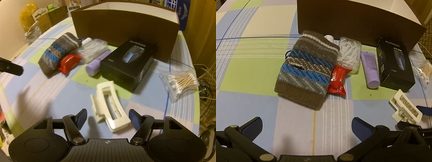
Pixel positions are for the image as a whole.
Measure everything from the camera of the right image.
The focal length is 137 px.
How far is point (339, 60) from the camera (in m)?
0.283
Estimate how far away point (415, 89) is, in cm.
27.7
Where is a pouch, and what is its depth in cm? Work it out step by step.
Pixel: (307, 68)
Edge pixels: (285, 59), (330, 77)
Span in pixels = sqrt((330 - 285)^2 + (77 - 59)^2) = 48 px
Actual span: about 9.0 cm
Depth = focal length * actual span / span in pixels = 137 * 9.0 / 48 = 25.7 cm
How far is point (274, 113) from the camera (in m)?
0.248
